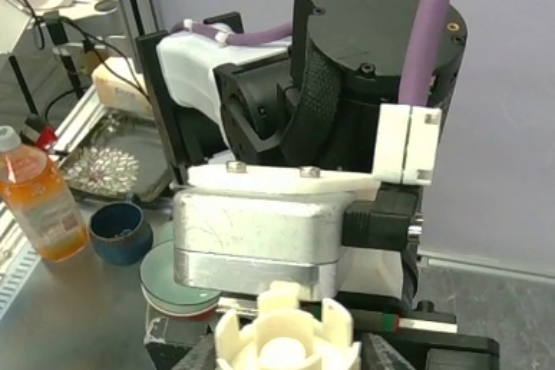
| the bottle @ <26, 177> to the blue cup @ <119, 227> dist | 151 millimeters |
